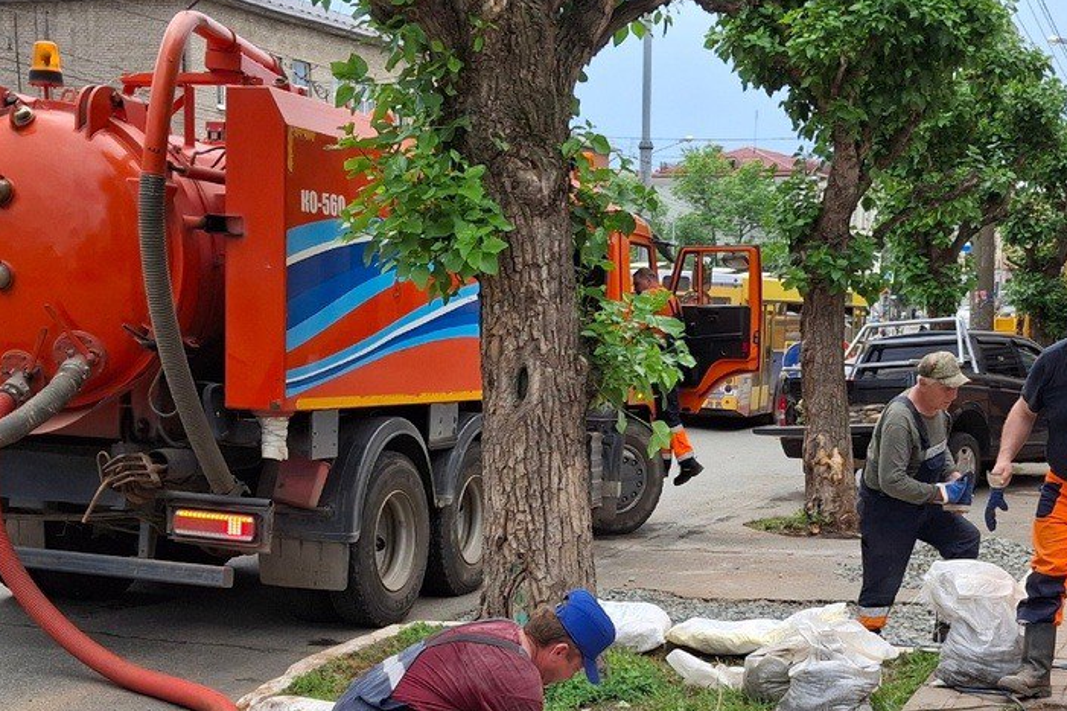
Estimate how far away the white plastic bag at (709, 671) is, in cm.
739.1
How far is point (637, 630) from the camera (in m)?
8.188
